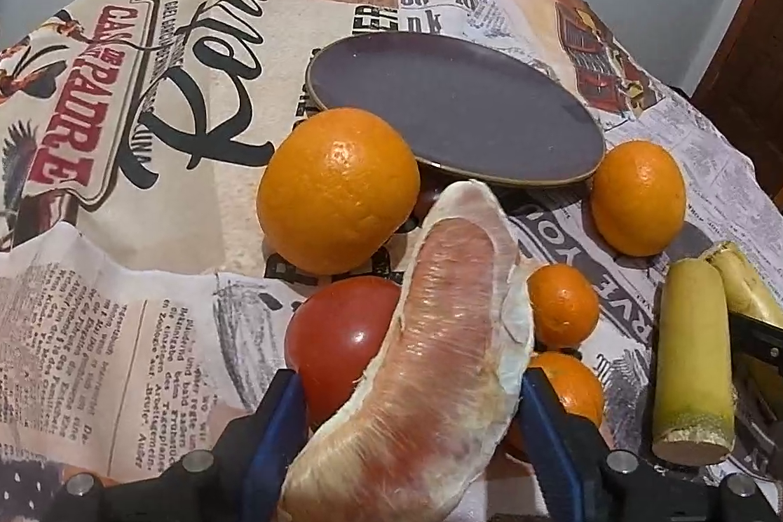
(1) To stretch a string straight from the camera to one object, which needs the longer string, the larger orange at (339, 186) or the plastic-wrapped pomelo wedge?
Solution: The larger orange.
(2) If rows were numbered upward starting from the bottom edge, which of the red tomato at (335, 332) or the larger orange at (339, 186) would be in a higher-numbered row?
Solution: The larger orange.
